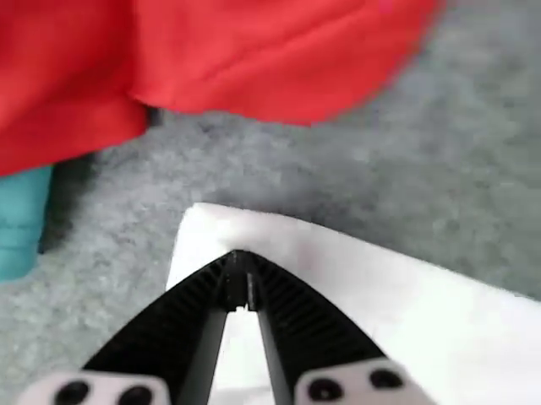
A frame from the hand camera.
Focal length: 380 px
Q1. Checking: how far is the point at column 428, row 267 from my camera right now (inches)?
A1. 5.2

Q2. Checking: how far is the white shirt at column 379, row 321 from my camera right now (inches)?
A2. 5.6

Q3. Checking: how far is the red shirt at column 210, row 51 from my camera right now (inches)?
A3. 2.8

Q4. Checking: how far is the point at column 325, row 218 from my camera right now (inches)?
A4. 4.9

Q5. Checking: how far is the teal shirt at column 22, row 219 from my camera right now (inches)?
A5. 4.0

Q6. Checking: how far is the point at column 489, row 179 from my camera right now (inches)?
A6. 4.8

